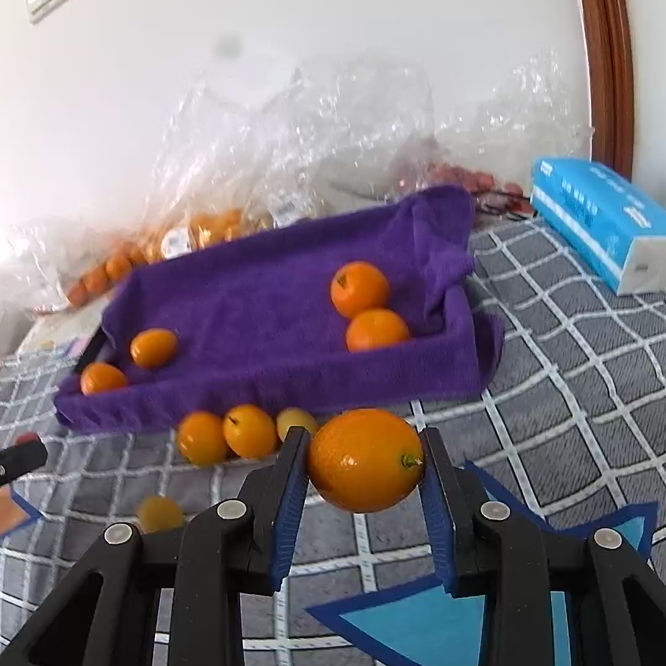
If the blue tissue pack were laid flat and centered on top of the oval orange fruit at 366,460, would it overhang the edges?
yes
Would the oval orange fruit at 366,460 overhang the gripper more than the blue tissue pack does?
no
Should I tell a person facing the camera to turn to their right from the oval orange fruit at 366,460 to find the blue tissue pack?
no
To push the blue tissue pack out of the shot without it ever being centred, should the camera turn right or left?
left
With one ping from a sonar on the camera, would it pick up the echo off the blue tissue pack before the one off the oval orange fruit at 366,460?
no
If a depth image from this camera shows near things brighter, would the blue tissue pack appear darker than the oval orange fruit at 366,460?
yes
